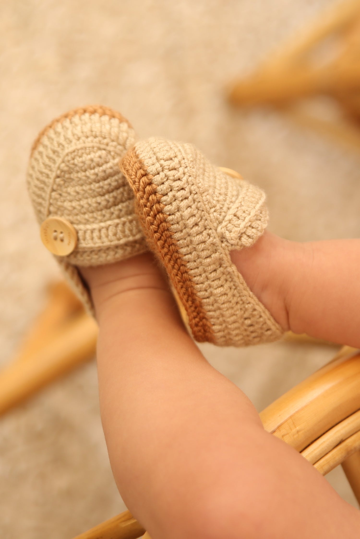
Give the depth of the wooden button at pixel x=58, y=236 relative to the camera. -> 29.3 cm
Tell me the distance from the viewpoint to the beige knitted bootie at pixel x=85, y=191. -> 28.9 cm
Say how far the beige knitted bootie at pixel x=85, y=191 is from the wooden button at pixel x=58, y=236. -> 2.3 cm
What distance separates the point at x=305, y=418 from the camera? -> 23.6 cm
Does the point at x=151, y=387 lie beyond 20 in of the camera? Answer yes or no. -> no
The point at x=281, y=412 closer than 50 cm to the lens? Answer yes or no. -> yes
